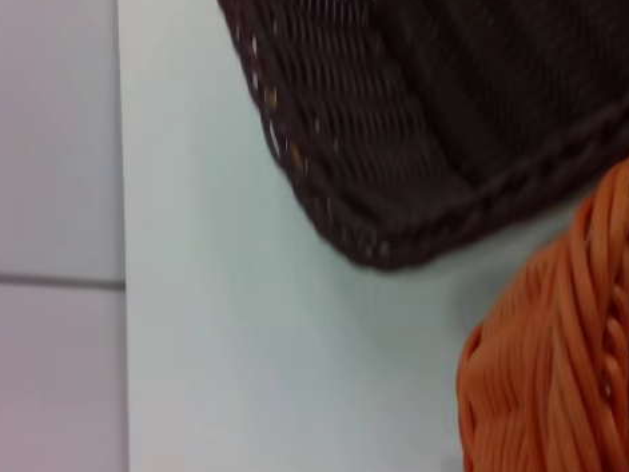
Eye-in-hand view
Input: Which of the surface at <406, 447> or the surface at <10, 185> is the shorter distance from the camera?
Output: The surface at <406, 447>
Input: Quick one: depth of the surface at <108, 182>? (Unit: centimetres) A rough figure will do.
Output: 50 centimetres
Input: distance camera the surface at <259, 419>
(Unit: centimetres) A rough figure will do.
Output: 43 centimetres
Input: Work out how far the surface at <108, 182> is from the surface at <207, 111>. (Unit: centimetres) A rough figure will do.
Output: 8 centimetres
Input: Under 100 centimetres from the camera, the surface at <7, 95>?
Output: Yes
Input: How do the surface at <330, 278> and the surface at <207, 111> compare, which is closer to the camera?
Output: The surface at <330, 278>
